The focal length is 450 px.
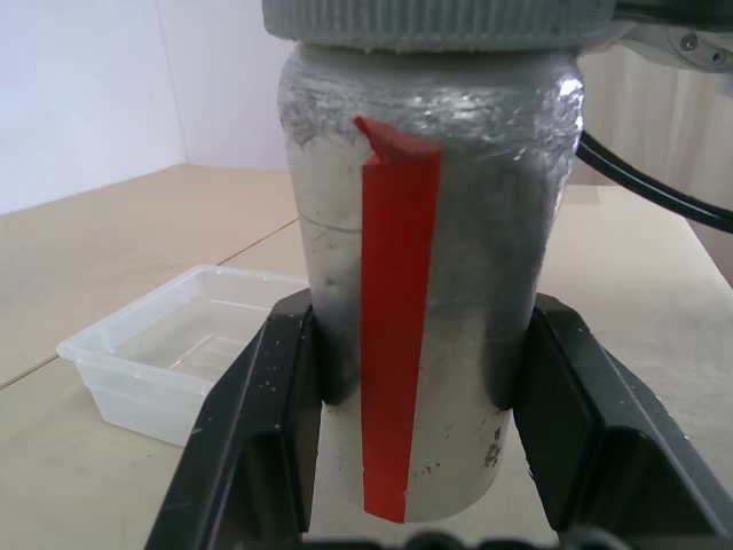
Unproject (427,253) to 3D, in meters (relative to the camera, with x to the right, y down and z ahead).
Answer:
(0.008, -0.003, 0.062)

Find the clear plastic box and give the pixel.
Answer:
(182, 354)

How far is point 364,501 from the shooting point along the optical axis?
93 millimetres

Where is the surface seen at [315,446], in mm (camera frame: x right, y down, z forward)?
(-10, 30, 80)

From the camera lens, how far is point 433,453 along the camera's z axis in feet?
0.270

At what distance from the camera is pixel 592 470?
0.064m

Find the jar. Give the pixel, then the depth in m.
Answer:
[431, 288], 0.064 m

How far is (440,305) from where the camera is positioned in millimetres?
66

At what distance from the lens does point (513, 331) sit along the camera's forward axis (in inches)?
2.92

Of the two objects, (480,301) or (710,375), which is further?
(710,375)

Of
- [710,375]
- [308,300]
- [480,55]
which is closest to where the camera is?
[480,55]

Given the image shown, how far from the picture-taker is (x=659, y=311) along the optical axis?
30.5 centimetres

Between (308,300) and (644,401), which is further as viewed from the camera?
(308,300)

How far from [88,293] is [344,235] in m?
0.376

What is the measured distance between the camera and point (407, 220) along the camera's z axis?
6.0 centimetres

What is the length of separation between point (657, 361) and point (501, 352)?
0.230 m

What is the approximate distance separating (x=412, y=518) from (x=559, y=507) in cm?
3.3

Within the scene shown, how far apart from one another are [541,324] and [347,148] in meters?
0.045

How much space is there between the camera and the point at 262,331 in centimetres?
7.7
